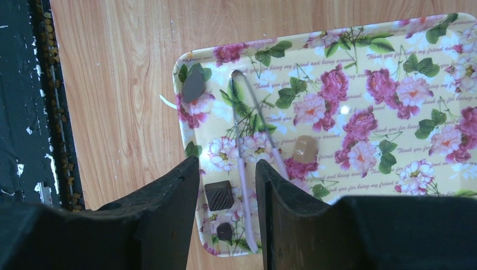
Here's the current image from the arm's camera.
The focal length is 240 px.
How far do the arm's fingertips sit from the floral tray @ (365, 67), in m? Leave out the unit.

0.185

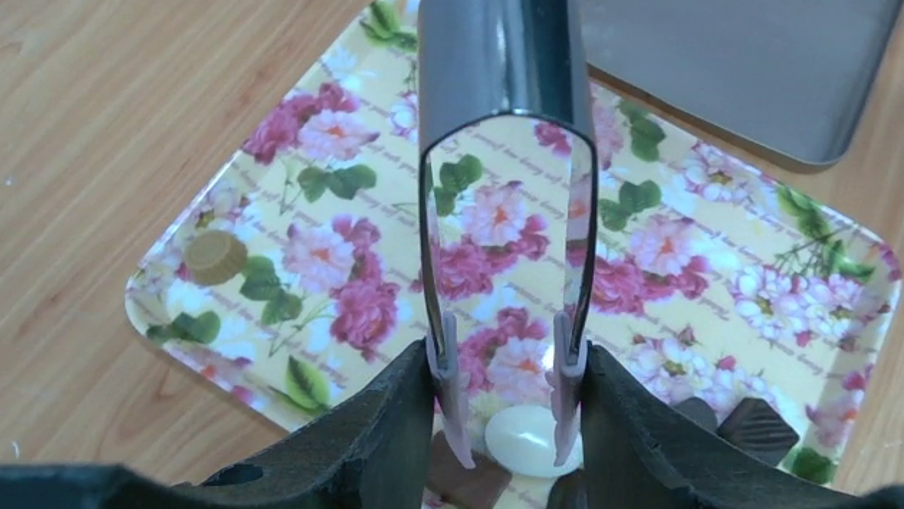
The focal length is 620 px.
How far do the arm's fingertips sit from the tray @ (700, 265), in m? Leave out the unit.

0.174

